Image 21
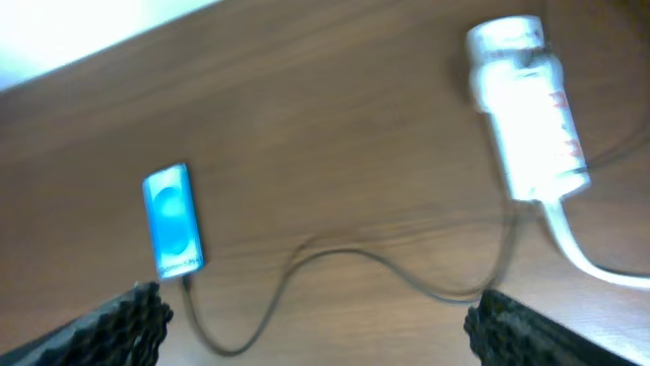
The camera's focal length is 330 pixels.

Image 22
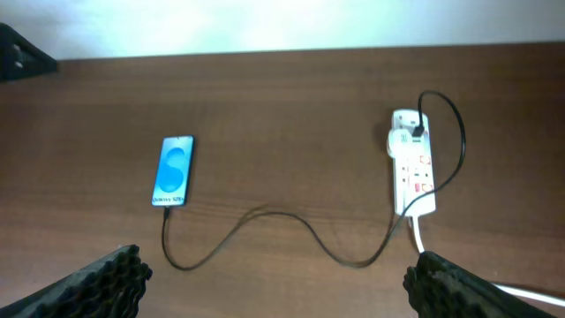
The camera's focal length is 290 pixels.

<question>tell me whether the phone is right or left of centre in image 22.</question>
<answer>left</answer>
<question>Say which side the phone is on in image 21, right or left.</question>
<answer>left</answer>
